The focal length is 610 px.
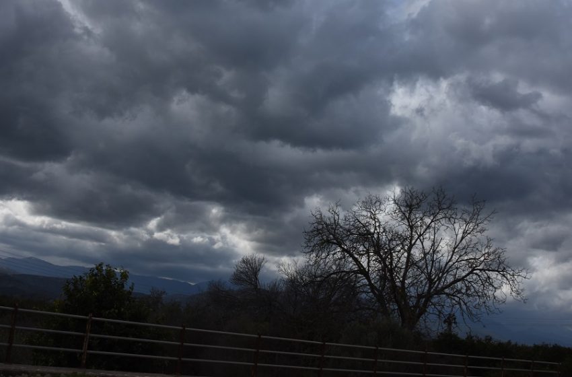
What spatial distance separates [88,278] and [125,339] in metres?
2.88

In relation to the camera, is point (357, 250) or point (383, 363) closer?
point (383, 363)

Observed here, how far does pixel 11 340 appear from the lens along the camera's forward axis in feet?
43.3

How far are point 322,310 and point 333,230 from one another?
5.98 metres

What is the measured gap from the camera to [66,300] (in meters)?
17.5

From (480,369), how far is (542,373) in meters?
2.83

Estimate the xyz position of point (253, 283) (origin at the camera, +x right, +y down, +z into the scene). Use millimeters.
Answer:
(-2797, 8160, 51875)

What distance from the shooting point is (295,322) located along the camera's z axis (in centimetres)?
2639

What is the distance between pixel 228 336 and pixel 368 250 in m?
10.3

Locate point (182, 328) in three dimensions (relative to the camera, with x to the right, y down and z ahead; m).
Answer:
(-2.49, 3.38, 14.58)

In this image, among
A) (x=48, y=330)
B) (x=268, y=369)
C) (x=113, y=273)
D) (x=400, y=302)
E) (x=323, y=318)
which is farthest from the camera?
(x=400, y=302)

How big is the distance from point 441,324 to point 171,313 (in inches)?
537

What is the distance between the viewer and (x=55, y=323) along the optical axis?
17.0 meters

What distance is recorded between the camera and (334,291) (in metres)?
30.8

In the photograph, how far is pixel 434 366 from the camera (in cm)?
2395

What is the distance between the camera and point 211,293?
50281 millimetres

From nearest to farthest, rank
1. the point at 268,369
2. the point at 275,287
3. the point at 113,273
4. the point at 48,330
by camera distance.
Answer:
the point at 48,330
the point at 113,273
the point at 268,369
the point at 275,287

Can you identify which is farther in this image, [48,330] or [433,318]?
[433,318]

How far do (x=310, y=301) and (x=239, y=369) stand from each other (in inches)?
381

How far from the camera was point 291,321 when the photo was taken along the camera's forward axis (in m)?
26.5

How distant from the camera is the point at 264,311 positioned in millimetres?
36938

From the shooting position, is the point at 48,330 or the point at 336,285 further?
the point at 336,285

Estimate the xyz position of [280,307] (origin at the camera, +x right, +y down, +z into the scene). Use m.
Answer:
(-0.29, 6.78, 34.38)
